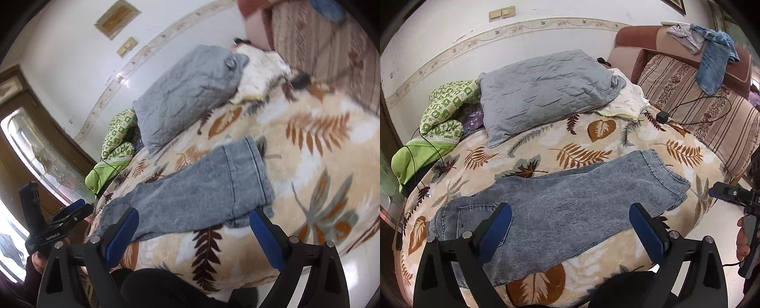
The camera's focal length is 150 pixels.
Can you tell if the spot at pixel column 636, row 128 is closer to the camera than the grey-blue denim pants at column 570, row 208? No
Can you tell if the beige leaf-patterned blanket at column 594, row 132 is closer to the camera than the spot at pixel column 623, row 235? No
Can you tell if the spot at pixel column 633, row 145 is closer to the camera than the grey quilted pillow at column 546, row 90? Yes
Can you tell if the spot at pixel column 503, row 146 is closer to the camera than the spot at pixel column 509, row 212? No
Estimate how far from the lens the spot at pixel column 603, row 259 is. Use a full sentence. Seen from the camera, the spot at pixel column 603, row 259 lies at a depth of 21.2 centimetres.
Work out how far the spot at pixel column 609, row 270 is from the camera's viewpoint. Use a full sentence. The photo places the spot at pixel column 609, row 270 at a depth of 20.1 centimetres.
